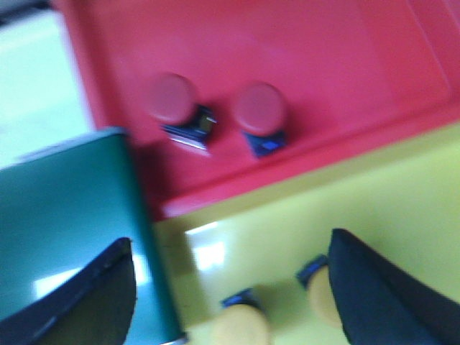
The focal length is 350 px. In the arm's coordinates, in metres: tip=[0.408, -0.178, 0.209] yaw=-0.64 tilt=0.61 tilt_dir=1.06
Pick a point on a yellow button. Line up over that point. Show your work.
Yellow button: pixel (241, 325)
Spot straight below the gripper: (256, 257)
Error right in the picture ≈ -0.008 m
Error up in the picture ≈ -0.041 m
Picture right, in the arm's axes = (cos(yaw), sin(yaw)) = (cos(-0.64), sin(-0.64)) = (0.802, -0.597)
Picture up, in the arm's axes = (-sin(yaw), cos(yaw)) = (0.597, 0.802)
Move = error right × picture right + error up × picture up = -0.008 × (0.802, -0.597) + (-0.041) × (0.597, 0.802) = (-0.031, -0.028) m
New position = tip + move = (0.408, -0.178) + (-0.031, -0.028) = (0.377, -0.206) m
Distance to move = √((-0.031)² + (-0.028)²) = 0.042 m
Lined up to begin with (within 0.02 m)? 0.042 ≥ 0.02, so no
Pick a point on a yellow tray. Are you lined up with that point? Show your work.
Yellow tray: pixel (395, 195)
Spot straight below the gripper: (256, 257)
Error right in the picture ≈ 0.119 m
Error up in the picture ≈ 0.049 m
Picture right, in the arm's axes = (cos(yaw), sin(yaw)) = (cos(-0.64), sin(-0.64)) = (0.802, -0.597)
Picture up, in the arm's axes = (-sin(yaw), cos(yaw)) = (0.597, 0.802)
Move = error right × picture right + error up × picture up = 0.119 × (0.802, -0.597) + 0.049 × (0.597, 0.802) = (0.125, -0.032) m
New position = tip + move = (0.408, -0.178) + (0.125, -0.032) = (0.533, -0.210) m
Distance to move = √(0.125² + (-0.032)²) = 0.129 m
Lined up (within 0.02 m)? 0.129 ≥ 0.02, so no
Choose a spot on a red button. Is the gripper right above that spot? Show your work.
Red button: pixel (259, 111)
Spot straight below the gripper: (256, 257)
Error right in the picture ≈ 0.009 m
Error up in the picture ≈ 0.098 m
Picture right, in the arm's axes = (cos(yaw), sin(yaw)) = (cos(-0.64), sin(-0.64)) = (0.802, -0.597)
Picture up, in the arm's axes = (-sin(yaw), cos(yaw)) = (0.597, 0.802)
Move = error right × picture right + error up × picture up = 0.009 × (0.802, -0.597) + 0.098 × (0.597, 0.802) = (0.066, 0.073) m
New position = tip + move = (0.408, -0.178) + (0.066, 0.073) = (0.474, -0.105) m
Distance to move = √(0.066² + 0.073²) = 0.098 m
Lined up (within 0.02 m)? 0.098 ≥ 0.02, so no
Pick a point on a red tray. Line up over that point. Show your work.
Red tray: pixel (364, 71)
Spot straight below the gripper: (256, 257)
Error right in the picture ≈ 0.104 m
Error up in the picture ≈ 0.161 m
Picture right, in the arm's axes = (cos(yaw), sin(yaw)) = (cos(-0.64), sin(-0.64)) = (0.802, -0.597)
Picture up, in the arm's axes = (-sin(yaw), cos(yaw)) = (0.597, 0.802)
Move = error right × picture right + error up × picture up = 0.104 × (0.802, -0.597) + 0.161 × (0.597, 0.802) = (0.180, 0.067) m
New position = tip + move = (0.408, -0.178) + (0.180, 0.067) = (0.588, -0.111) m
Distance to move = √(0.180² + 0.067²) = 0.192 m
Lined up to begin with (within 0.02 m)? 0.192 ≥ 0.02, so no
